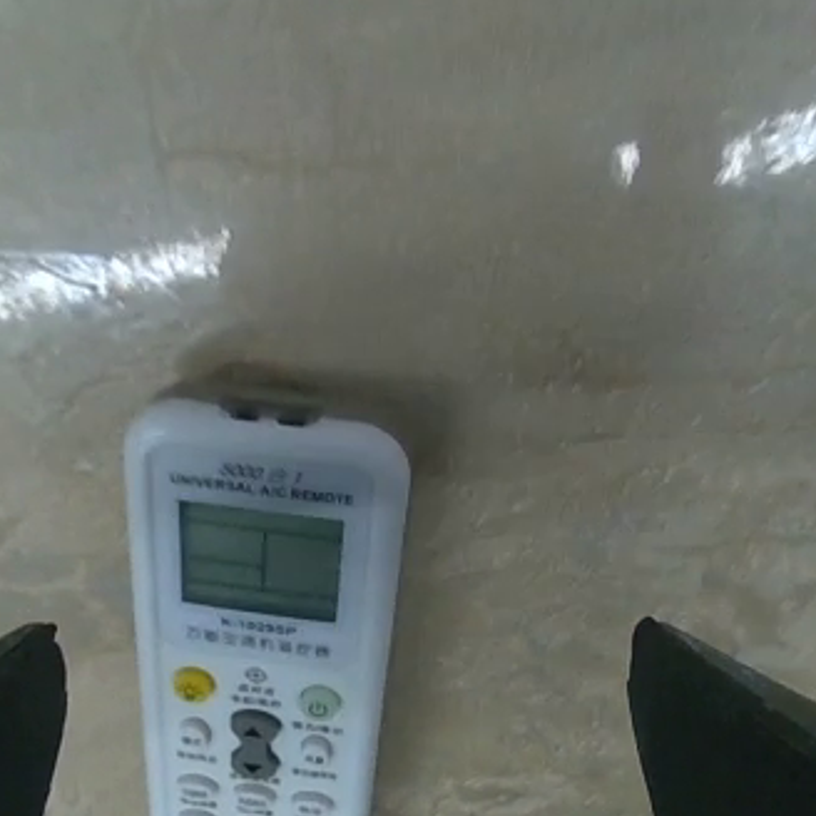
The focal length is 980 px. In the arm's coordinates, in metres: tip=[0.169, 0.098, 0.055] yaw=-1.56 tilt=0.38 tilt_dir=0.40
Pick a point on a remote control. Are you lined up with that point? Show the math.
Remote control: pixel (264, 511)
Where the gripper would land: (365, 562)
Offset right in the picture ≈ -0.017 m
Offset up in the picture ≈ 0.009 m
Picture right, in the arm's axes = (cos(yaw), sin(yaw)) = (cos(-1.56), sin(-1.56)) = (0.011, -1.000)
Picture up, in the arm's axes = (-sin(yaw), cos(yaw)) = (1.000, 0.011)
Move = offset right × picture right + offset up × picture up = -0.017 × (0.011, -1.000) + 0.009 × (1.000, 0.011) = (0.009, 0.017) m
New position = tip + move = (0.169, 0.098) + (0.009, 0.017) = (0.178, 0.115) m
Distance to move = √(0.009² + 0.017²) = 0.019 m
Lined up (within 0.02 m)? 0.019 < 0.02, so yes
